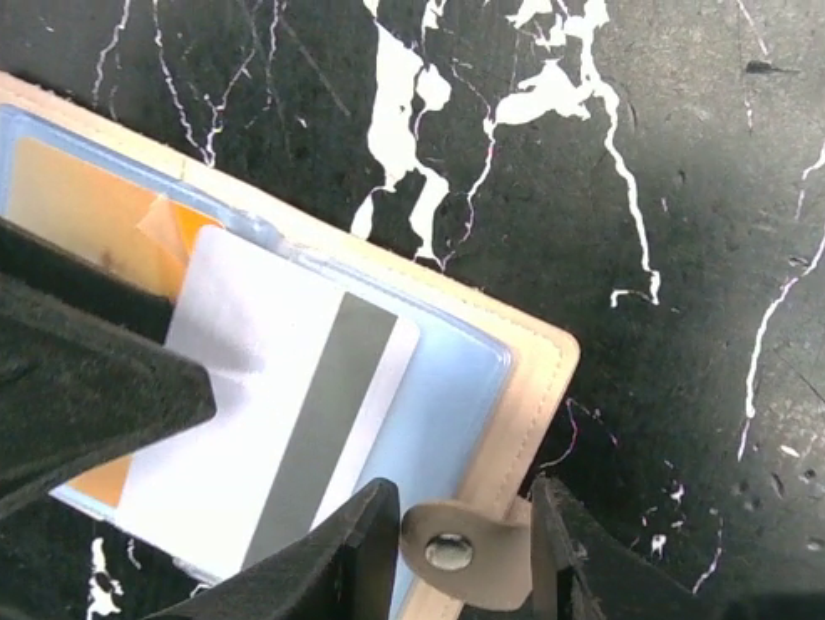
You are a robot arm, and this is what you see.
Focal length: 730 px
What depth would a depth sensor at the camera report for the card holder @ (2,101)? Answer: 173 millimetres.
Which way is the card holder from the gripper, left or right? Answer: Left.
